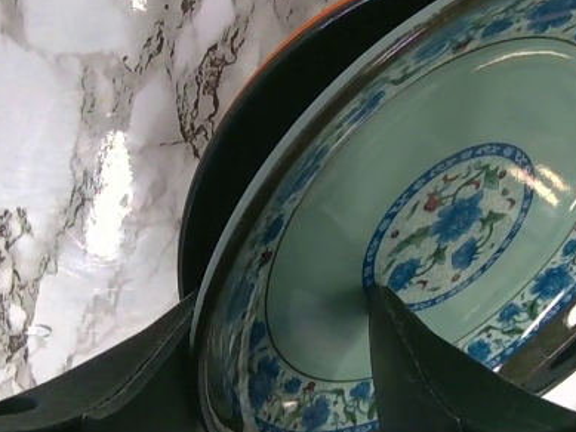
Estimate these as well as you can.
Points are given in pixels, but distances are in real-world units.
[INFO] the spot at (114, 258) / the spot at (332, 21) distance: 107 millimetres.
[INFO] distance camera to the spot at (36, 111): 164 millimetres.
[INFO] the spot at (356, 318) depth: 151 millimetres.
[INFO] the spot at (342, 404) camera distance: 160 millimetres.
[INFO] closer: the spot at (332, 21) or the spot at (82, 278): The spot at (332, 21).
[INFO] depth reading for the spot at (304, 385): 152 millimetres.
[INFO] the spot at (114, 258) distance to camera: 185 millimetres.
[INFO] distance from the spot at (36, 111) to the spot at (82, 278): 54 millimetres.
